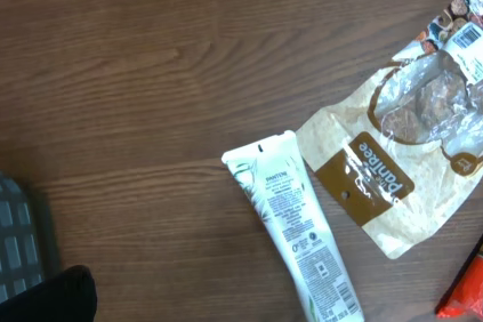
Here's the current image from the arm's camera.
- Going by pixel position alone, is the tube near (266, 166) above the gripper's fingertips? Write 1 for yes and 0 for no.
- 1
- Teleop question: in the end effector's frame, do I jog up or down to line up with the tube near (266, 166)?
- down
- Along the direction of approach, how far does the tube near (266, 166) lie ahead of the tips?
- approximately 23.5 centimetres
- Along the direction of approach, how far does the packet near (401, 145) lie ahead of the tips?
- approximately 23.4 centimetres
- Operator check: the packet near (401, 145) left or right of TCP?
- right
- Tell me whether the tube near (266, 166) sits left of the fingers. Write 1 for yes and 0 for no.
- 1
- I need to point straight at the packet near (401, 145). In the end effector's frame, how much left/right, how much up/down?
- right: 10.5 centimetres; down: 6.6 centimetres
